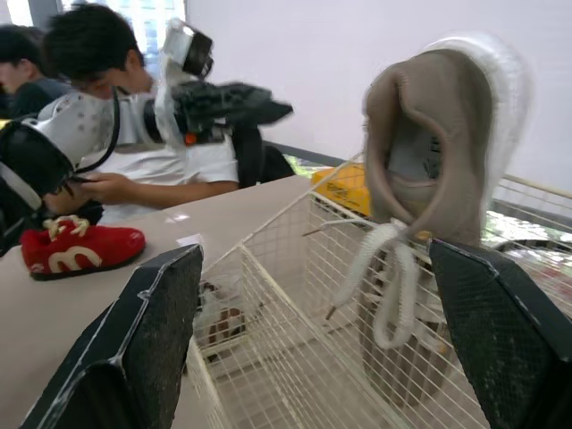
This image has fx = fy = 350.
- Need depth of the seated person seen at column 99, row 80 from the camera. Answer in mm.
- about 896 mm
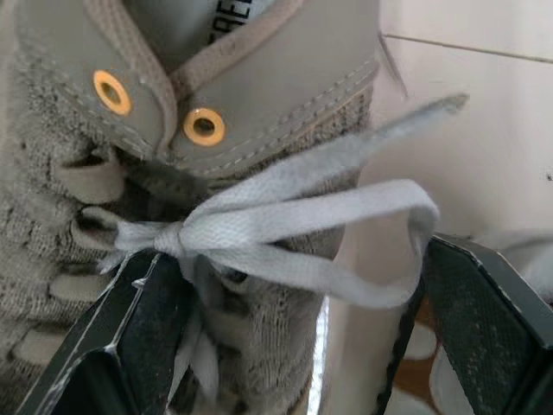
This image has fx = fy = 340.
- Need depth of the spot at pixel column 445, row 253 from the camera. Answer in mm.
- about 82 mm
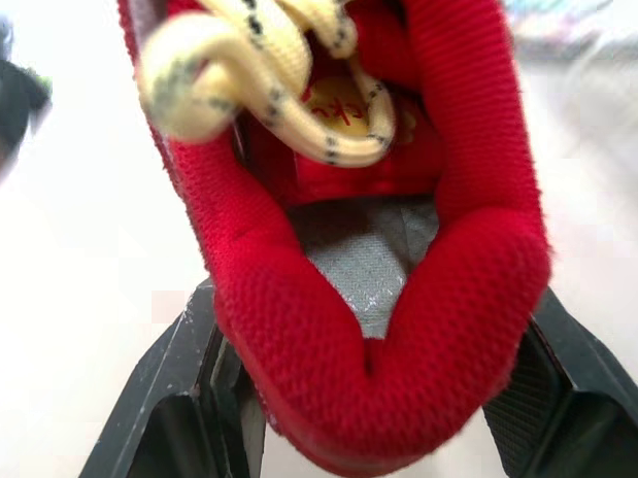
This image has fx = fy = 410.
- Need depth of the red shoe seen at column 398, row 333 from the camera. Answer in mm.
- about 59 mm
